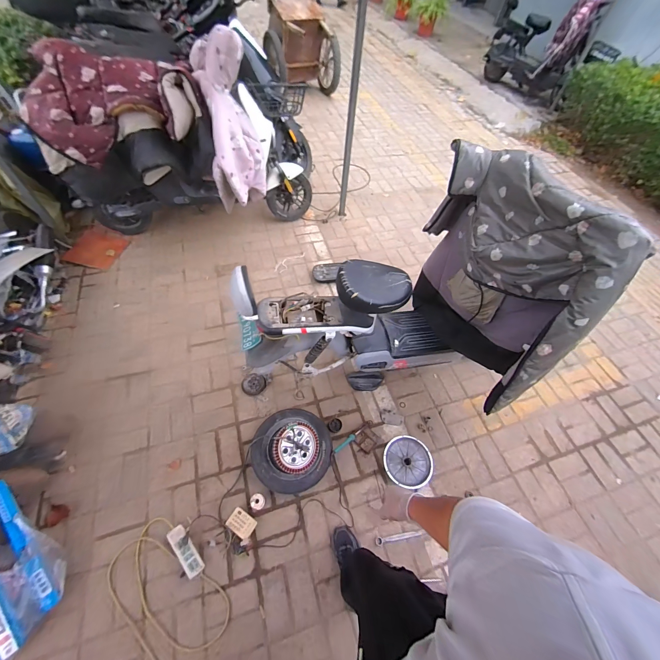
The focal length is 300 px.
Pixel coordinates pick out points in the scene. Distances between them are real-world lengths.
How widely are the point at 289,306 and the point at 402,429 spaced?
823 mm

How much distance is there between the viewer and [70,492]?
3.928 feet

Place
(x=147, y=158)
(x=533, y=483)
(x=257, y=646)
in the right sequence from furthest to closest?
1. (x=147, y=158)
2. (x=533, y=483)
3. (x=257, y=646)

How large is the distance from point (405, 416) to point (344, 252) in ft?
3.770

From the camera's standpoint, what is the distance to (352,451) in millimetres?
1377

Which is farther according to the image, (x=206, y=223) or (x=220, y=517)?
(x=206, y=223)

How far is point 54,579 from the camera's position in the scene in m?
1.030

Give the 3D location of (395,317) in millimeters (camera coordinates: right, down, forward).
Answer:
(304, -59, 1393)

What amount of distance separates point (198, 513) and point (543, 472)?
1515 millimetres

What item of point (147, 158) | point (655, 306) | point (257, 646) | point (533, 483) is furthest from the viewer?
point (655, 306)

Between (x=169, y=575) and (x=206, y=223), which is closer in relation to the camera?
(x=169, y=575)

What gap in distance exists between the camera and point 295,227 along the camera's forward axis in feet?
7.025

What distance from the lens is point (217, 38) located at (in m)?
1.300

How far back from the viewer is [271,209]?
2.084 metres

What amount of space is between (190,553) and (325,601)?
527 millimetres

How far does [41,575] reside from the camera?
1012mm

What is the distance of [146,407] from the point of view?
55.01 inches

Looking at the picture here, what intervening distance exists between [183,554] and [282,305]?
0.996m

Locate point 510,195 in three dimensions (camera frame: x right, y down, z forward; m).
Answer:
(0.550, -0.410, 0.914)

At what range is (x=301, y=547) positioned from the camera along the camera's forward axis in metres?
1.181

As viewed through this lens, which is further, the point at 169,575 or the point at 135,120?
the point at 135,120

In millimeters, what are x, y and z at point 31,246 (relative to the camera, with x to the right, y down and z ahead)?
(-1601, -450, 1606)

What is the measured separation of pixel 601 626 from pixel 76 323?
211.8cm
